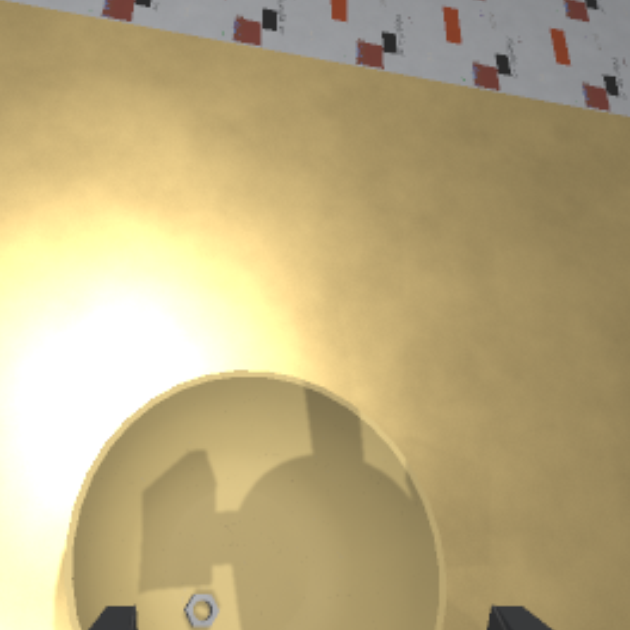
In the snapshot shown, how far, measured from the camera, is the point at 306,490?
33.6 centimetres

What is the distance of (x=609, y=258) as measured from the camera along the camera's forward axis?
47.1cm

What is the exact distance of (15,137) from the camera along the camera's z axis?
1.200 feet

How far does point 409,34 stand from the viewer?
1.906 metres

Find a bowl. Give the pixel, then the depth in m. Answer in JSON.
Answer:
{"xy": [275, 569], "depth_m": 0.320}

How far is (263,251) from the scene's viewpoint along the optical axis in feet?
1.279

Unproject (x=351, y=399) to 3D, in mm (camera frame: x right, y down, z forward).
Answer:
(18, 45, 372)

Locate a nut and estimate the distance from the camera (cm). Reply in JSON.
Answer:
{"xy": [211, 616], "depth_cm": 29.5}

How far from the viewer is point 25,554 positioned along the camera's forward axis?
288 millimetres

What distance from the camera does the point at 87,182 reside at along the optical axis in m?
0.370

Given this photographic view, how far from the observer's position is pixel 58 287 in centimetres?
34.1
